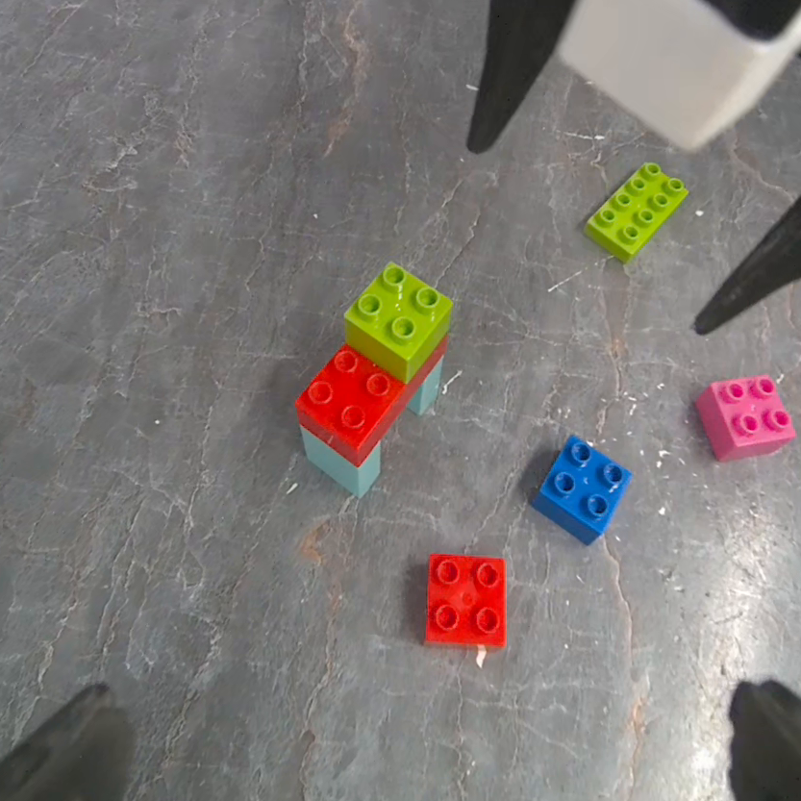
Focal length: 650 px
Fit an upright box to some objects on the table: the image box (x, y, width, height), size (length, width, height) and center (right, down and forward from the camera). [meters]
blue toy block: [532, 437, 100, 108]; [0.033, 0.032, 0.024]; [0.081, 0.037, 0.292] m

